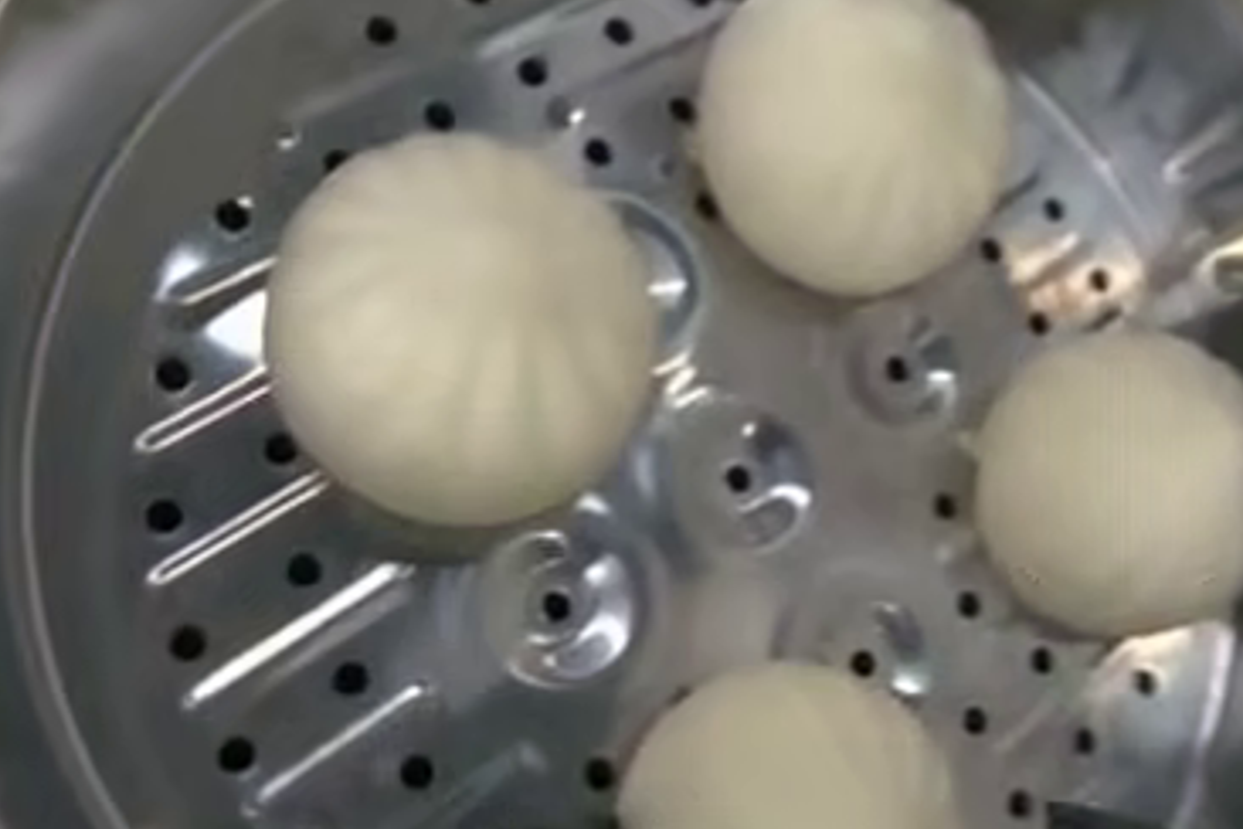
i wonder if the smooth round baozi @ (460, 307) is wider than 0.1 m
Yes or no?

No.

